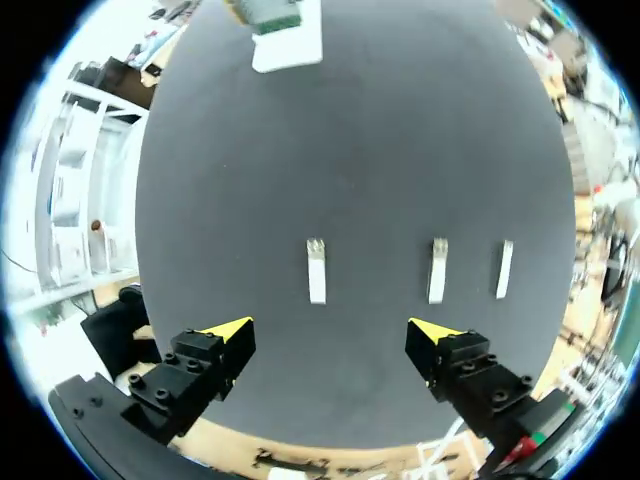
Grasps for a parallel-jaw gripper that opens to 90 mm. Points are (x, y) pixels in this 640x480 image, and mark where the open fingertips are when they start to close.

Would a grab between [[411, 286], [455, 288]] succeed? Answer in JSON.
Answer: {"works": true}

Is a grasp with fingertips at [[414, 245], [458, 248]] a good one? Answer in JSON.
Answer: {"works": true}

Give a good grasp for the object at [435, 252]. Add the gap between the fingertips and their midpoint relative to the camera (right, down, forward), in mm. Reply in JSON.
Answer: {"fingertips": [[418, 271], [452, 270]], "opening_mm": 35, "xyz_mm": [98, 24, 176]}

